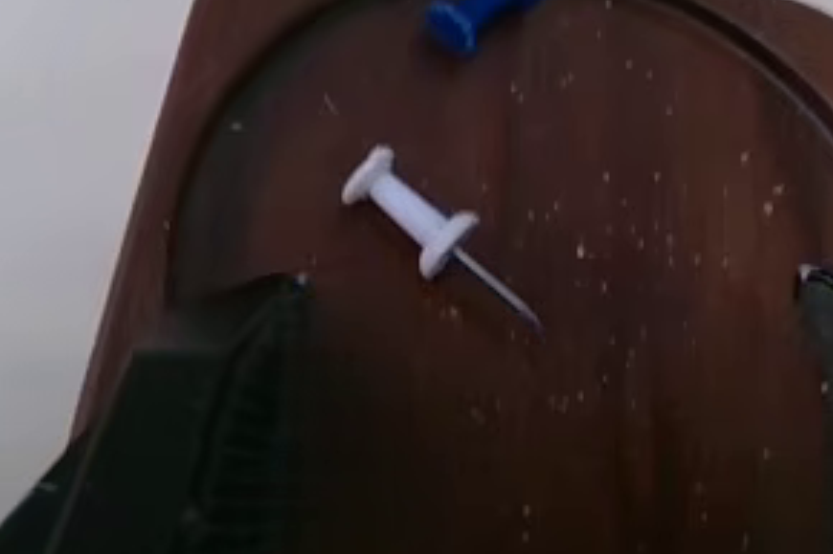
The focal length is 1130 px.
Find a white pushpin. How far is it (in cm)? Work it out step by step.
Pixel: (426, 222)
Endpoints: (358, 166), (541, 327)
Size in pixels = sqrt((541 - 358)^2 + (327 - 166)^2) = 244 px
Physical size ≈ 2.6 cm
Depth = focal length * physical size / size in pixels = 1130 * 2.6 / 244 = 12.0 cm
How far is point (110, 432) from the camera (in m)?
0.07
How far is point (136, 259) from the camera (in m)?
0.11
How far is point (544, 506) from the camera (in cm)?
11.2
